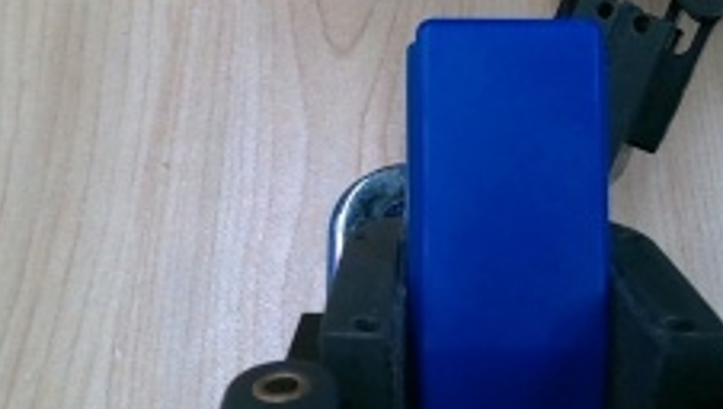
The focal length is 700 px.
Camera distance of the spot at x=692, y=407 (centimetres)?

6.5 cm.

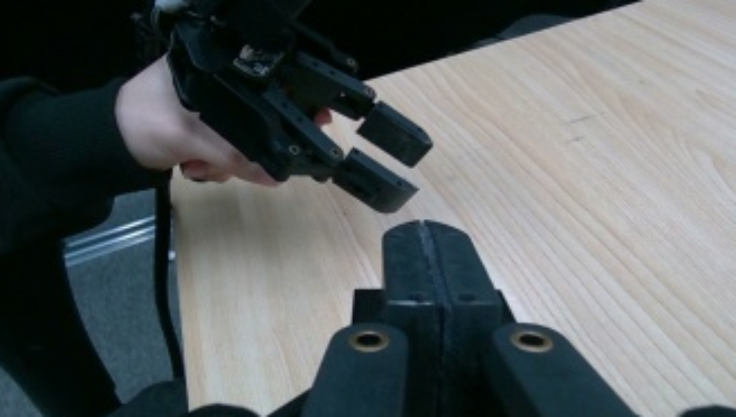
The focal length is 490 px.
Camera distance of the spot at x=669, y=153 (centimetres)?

33.4 cm.

